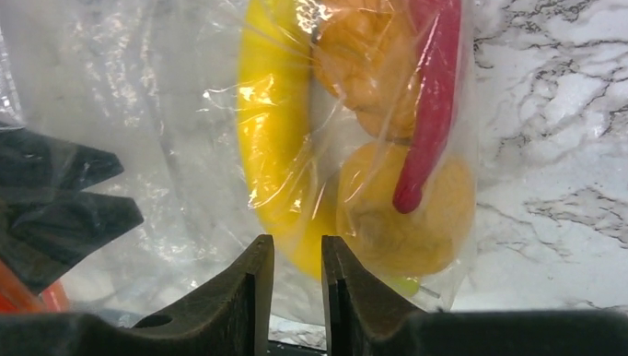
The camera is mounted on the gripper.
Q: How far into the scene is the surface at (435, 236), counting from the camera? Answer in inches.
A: 6.4 inches.
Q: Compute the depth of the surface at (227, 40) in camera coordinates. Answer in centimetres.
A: 21.0 centimetres.
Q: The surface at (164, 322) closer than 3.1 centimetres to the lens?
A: No.
